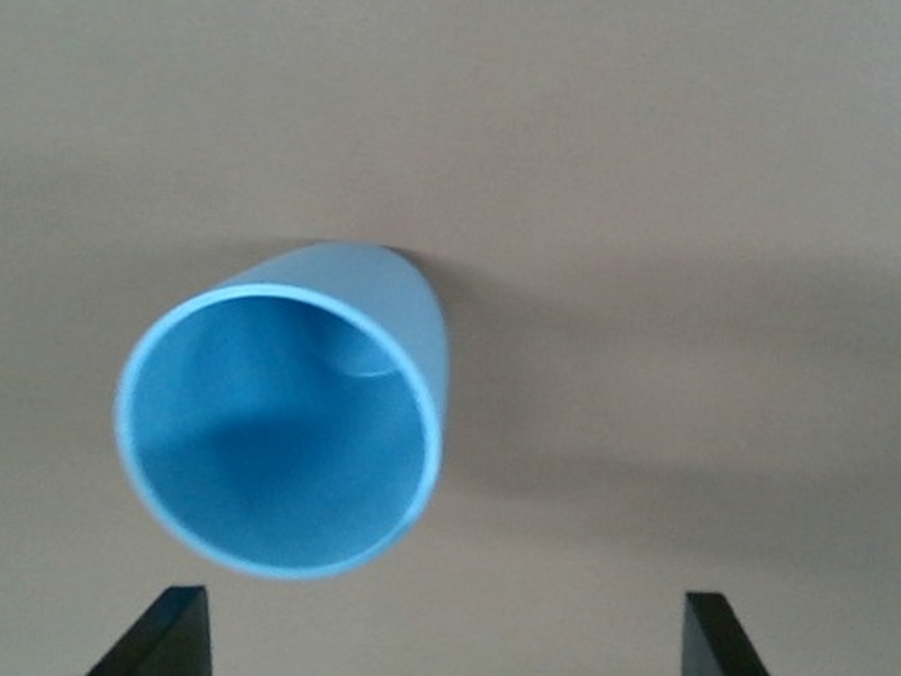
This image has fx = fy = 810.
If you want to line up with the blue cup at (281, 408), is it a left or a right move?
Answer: left
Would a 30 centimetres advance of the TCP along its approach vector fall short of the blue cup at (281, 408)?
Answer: no
